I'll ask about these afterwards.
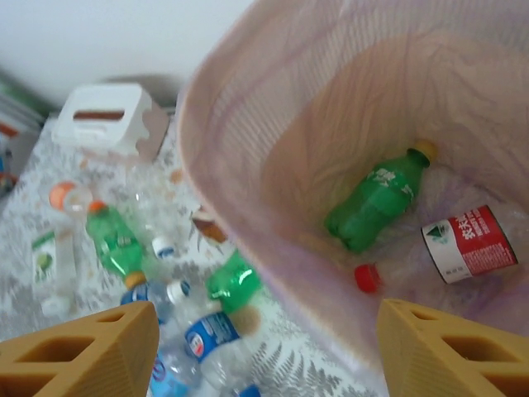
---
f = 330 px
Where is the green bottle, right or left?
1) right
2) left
1) right
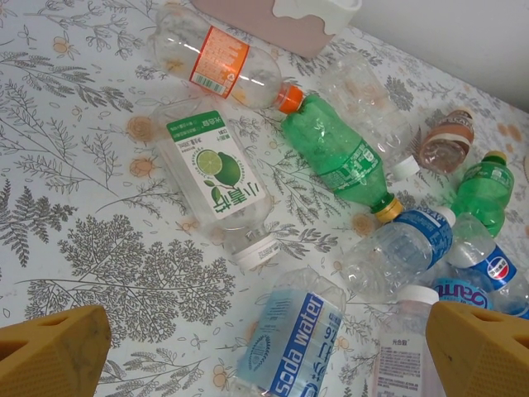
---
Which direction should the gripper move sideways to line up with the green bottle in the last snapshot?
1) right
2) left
1) right
